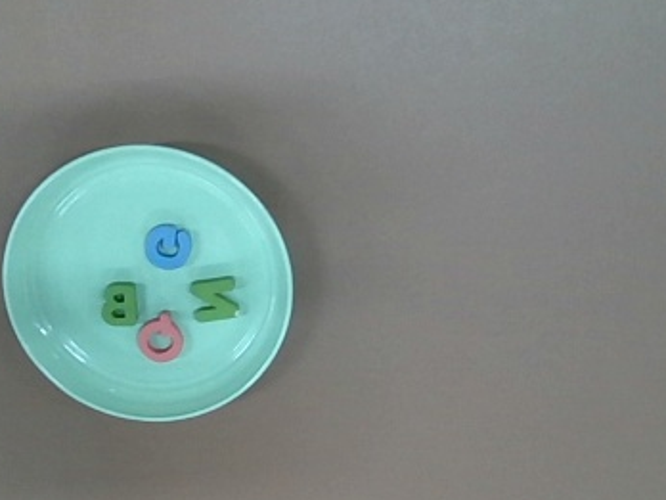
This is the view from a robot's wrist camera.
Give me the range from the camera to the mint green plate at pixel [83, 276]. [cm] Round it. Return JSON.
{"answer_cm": 53}
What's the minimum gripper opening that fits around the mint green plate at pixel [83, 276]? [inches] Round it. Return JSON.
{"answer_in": 8}
